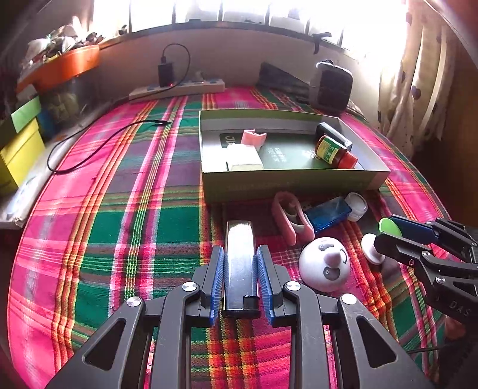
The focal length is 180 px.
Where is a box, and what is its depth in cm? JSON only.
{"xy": [221, 127], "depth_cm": 25.6}
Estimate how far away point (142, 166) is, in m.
0.201
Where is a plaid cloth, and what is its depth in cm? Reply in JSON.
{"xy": [116, 229], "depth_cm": 14.3}
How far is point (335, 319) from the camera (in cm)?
6.1
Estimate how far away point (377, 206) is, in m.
0.187
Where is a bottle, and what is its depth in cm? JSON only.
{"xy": [329, 150], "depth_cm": 20.9}
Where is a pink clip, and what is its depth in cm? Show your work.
Location: (294, 226)
Edges: (277, 226), (302, 212)
Size in the image = √((302 - 277)² + (226 - 212)²) = 29 px
Physical size ≈ 2.4 cm
Depth = focal length × physical size / size in the image = 180 × 2.4 / 29 = 14.9 cm
